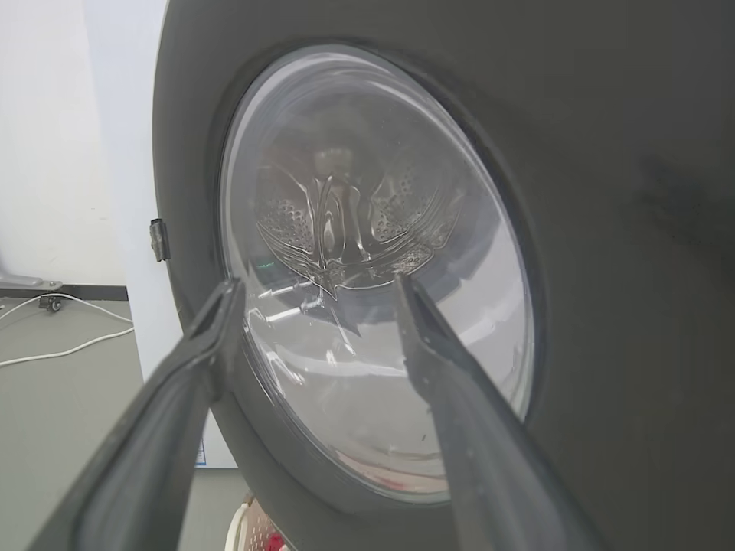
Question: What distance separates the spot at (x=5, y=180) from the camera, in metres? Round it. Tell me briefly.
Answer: Relative to the camera, the spot at (x=5, y=180) sits at a depth of 0.88 m.

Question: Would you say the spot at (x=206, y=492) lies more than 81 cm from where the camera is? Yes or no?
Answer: no

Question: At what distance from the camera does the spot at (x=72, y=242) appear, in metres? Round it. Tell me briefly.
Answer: The spot at (x=72, y=242) has a depth from the camera of 0.99 m.

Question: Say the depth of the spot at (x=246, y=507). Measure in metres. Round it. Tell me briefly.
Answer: Measured from the camera, the spot at (x=246, y=507) is 0.45 m away.

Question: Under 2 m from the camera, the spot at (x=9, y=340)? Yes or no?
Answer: yes

